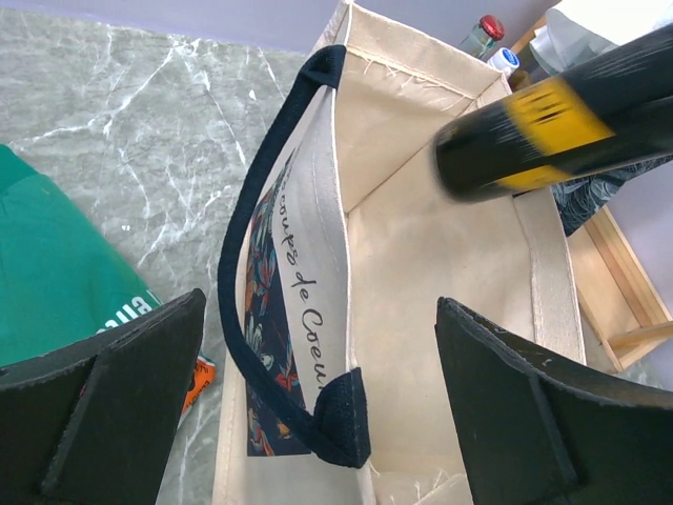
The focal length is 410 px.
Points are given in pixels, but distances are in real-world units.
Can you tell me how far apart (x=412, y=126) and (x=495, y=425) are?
314mm

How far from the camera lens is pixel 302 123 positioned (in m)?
0.264

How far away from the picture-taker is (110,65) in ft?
1.534

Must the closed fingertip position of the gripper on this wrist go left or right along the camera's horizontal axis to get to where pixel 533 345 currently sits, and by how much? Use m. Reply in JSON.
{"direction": "right", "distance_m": 0.054}

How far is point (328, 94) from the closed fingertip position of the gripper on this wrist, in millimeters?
131

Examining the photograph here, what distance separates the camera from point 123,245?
0.394 metres

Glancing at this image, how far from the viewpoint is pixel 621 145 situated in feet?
0.616

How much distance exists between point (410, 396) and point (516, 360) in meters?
0.297

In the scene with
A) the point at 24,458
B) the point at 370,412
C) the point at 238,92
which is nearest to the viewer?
the point at 24,458

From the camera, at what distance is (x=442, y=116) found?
0.350m

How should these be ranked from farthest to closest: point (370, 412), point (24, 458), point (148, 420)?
point (370, 412) > point (148, 420) > point (24, 458)

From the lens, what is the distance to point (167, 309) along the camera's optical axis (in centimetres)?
12.2

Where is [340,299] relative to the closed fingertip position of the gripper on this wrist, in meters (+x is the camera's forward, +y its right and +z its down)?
(0.052, 0.008, 0.004)

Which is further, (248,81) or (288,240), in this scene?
(248,81)

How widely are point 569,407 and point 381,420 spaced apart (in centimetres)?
34.2

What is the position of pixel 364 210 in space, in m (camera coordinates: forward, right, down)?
(0.484, 0.034, -0.052)

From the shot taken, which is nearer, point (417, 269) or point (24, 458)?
point (24, 458)

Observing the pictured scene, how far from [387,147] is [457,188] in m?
0.160

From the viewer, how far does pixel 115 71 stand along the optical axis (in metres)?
0.467

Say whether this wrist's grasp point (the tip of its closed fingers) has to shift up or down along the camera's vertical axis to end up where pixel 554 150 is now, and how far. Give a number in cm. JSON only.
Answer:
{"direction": "up", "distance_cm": 7.0}

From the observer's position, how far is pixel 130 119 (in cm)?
45.2

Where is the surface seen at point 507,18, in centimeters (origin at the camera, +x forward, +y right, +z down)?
(68.7, 29.1, -39.9)

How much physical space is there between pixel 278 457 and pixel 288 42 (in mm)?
559

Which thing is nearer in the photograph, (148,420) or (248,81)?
(148,420)

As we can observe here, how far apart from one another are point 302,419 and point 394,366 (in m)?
0.217

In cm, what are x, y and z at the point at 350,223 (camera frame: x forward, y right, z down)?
(50.0, 1.9, -3.8)

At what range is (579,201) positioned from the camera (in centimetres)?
46.1
